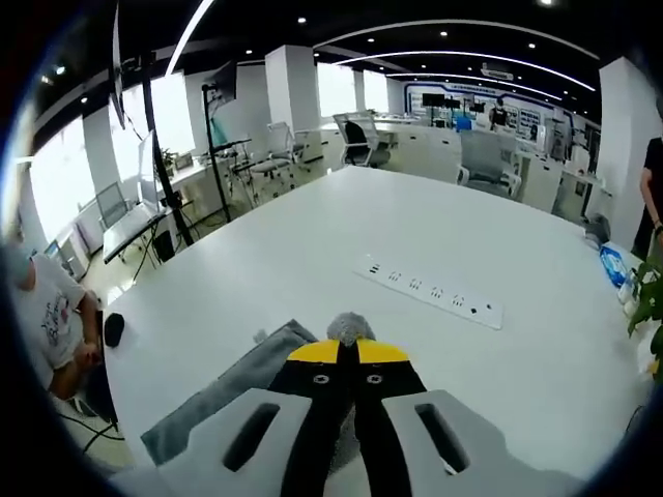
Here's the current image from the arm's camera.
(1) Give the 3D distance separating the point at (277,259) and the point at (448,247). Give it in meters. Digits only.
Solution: 0.381
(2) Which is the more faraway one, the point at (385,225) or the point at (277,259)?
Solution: point at (385,225)
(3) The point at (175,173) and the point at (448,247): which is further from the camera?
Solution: point at (175,173)
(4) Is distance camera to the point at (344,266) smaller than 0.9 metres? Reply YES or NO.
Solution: YES
